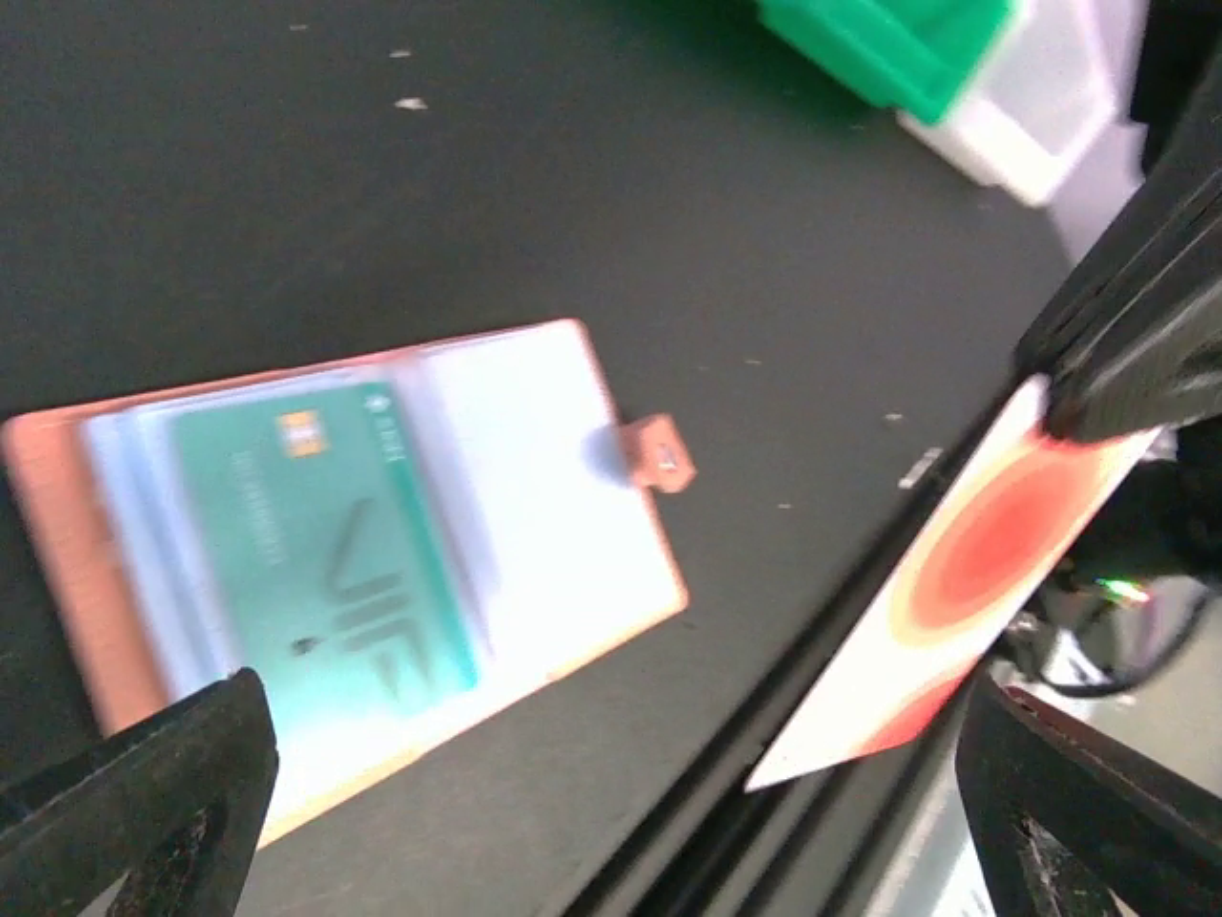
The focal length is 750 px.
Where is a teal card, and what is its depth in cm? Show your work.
Position in the image: (302, 486)
Opposite edges: (276, 397), (375, 722)
Span in pixels = sqrt((375 - 276)^2 + (722 - 397)^2) = 340 px
Actual span: about 8.2 cm
Depth = focal length * actual span / span in pixels = 750 * 8.2 / 340 = 18.1 cm
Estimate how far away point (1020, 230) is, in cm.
52.1
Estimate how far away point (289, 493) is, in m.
0.177
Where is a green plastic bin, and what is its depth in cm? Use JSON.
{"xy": [905, 56], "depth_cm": 37.4}
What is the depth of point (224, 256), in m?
0.191
